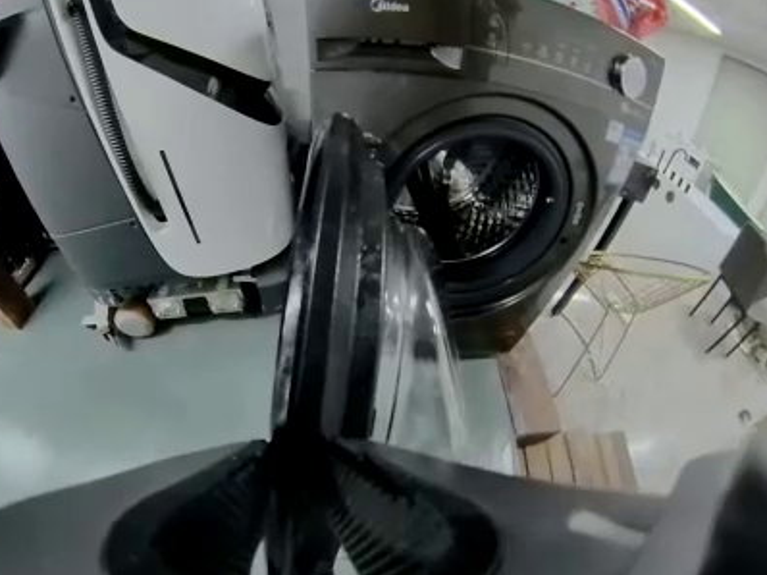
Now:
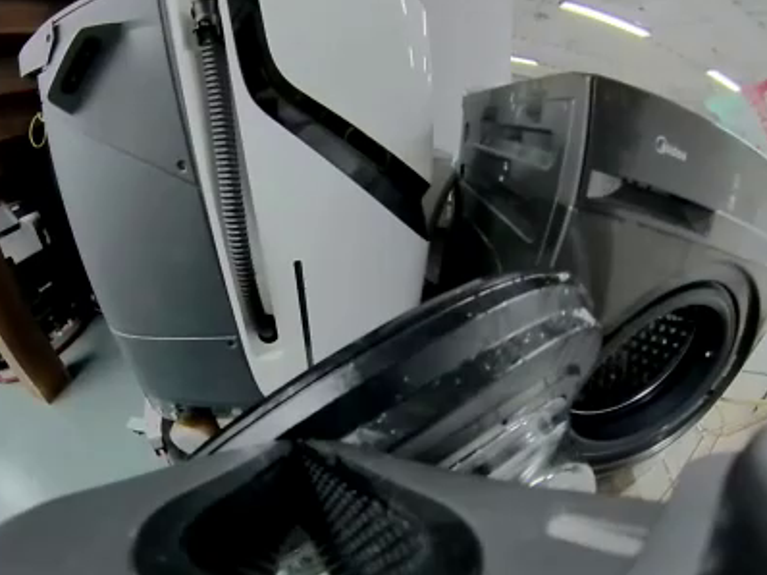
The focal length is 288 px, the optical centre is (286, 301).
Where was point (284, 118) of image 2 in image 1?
[131, 53]
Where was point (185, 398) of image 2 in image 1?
[116, 282]
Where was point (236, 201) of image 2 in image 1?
[112, 117]
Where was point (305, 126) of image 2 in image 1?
[147, 56]
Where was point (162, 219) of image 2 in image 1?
[68, 139]
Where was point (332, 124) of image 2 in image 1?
[166, 51]
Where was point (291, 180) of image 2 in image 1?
[145, 95]
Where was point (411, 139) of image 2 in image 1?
[232, 49]
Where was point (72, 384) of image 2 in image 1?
[37, 310]
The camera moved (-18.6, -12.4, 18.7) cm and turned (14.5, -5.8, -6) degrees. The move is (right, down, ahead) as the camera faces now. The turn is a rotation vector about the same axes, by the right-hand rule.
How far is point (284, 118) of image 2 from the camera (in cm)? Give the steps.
In image 1: (131, 53)
Lens distortion: too large to triangulate
Estimated depth ≈ 32.6 cm
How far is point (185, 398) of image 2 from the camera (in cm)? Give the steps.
In image 1: (116, 282)
Lens distortion: too large to triangulate
Estimated depth ≈ 62.2 cm
